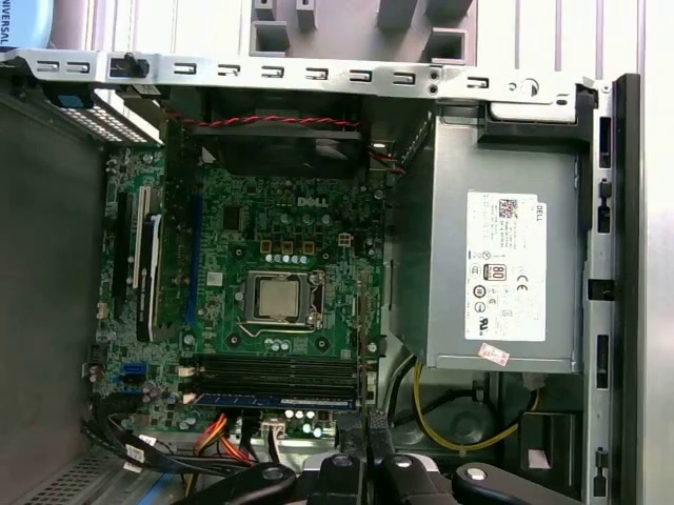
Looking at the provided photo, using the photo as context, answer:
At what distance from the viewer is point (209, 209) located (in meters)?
0.36

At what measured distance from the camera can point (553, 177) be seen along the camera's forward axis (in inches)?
8.72

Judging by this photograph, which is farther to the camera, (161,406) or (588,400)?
(161,406)

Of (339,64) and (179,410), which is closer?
(339,64)

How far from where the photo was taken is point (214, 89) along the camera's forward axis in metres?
0.21

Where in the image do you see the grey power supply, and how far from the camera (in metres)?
(495, 264), 0.219 metres

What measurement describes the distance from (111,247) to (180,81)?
206 mm

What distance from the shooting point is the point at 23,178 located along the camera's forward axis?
0.27 meters

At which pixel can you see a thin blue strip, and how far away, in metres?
(276, 400), 0.341 metres

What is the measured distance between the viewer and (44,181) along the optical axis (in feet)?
0.96

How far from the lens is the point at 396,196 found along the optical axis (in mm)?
355

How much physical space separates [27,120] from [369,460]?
11.97 inches

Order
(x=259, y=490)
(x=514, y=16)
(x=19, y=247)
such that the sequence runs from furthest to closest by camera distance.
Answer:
(x=514, y=16) → (x=19, y=247) → (x=259, y=490)

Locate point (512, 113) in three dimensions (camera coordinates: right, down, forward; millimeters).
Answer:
(90, -73, 211)

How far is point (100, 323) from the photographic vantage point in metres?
0.35

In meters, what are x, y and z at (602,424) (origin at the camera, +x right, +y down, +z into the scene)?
(0.134, 0.084, 0.206)

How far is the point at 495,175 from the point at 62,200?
11.96 inches

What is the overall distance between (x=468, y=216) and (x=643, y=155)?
0.09m

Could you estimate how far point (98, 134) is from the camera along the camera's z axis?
1.094ft
